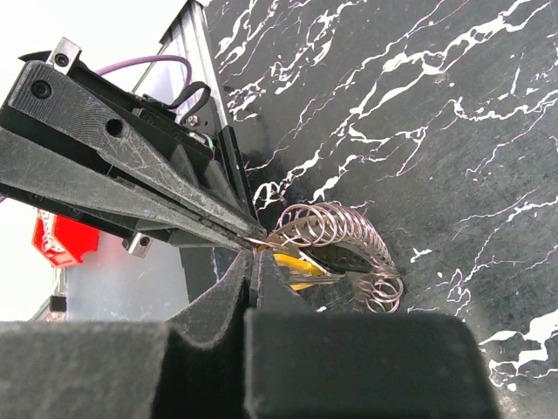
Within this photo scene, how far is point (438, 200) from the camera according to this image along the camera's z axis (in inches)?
10.25

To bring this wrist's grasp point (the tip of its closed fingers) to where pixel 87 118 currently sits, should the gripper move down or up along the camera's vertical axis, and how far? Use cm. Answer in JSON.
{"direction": "up", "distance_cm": 5.9}

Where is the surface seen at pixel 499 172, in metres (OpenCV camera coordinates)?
(0.138, -0.023, 0.237)

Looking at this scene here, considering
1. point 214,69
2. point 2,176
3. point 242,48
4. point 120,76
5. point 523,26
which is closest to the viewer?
point 2,176

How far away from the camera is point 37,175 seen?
0.529ft

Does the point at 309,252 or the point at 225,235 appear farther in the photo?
the point at 309,252

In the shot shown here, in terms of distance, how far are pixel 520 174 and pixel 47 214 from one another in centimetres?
71.2

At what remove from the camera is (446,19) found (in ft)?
0.95

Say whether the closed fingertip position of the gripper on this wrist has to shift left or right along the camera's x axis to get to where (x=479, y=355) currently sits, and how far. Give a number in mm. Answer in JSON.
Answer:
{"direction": "right", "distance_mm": 27}

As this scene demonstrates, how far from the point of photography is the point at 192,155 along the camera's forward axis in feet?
0.70

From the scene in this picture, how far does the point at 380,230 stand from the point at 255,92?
0.24 metres

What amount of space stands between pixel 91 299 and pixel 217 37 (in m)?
0.47

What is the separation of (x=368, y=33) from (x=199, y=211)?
26.3 centimetres

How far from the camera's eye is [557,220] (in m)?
0.21

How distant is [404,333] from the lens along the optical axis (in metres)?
0.03

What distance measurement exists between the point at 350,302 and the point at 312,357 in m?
0.27

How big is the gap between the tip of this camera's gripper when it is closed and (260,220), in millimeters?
232

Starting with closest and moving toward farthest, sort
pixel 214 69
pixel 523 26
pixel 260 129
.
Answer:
pixel 523 26 → pixel 260 129 → pixel 214 69

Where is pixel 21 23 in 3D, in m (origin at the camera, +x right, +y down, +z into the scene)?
(-0.388, -0.281, 0.562)

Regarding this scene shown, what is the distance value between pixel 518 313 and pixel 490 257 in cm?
3.5

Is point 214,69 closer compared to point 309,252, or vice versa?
point 309,252

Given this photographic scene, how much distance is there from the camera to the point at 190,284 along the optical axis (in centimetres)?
43.5

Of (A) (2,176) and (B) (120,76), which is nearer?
(A) (2,176)

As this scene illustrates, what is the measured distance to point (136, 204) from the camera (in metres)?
0.17

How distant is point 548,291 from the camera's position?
0.20 meters

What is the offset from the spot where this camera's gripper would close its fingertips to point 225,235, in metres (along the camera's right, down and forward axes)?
(-0.013, -0.008, 0.012)

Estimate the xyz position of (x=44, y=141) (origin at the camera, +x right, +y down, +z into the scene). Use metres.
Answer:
(-0.105, -0.030, 0.167)
